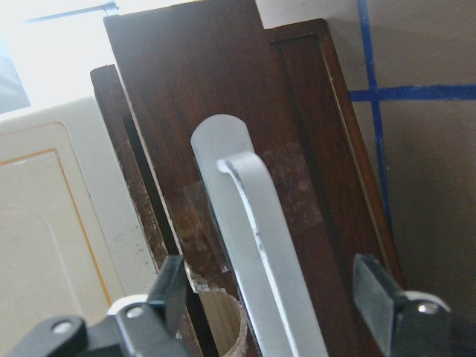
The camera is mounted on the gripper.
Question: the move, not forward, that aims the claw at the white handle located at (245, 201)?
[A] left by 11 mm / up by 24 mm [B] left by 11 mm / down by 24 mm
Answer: [A]

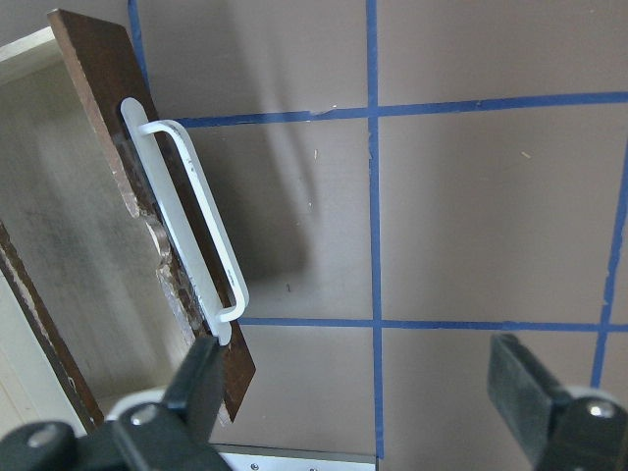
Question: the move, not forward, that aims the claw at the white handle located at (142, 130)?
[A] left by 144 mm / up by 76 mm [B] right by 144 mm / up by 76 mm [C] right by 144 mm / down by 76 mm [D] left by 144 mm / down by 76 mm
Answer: [A]

